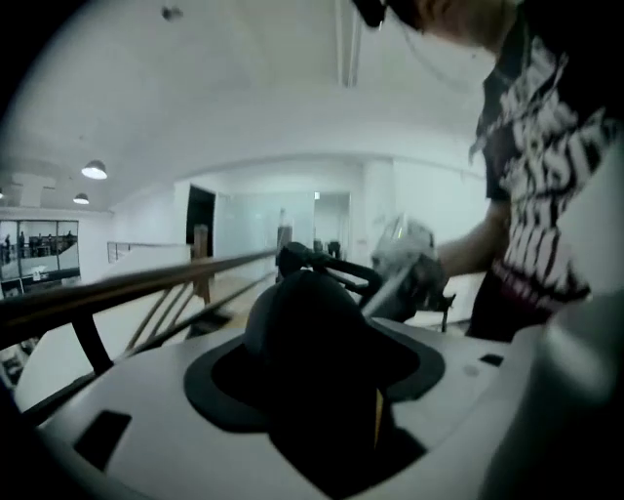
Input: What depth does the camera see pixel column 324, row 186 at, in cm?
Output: 342.4cm
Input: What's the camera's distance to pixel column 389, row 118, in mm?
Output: 1389mm
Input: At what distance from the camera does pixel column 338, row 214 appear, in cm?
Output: 526.3cm
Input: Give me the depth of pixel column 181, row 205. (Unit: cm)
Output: 239.0cm
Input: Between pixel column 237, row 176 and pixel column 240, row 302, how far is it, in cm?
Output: 330.5cm
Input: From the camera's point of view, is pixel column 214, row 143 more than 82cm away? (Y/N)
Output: Y
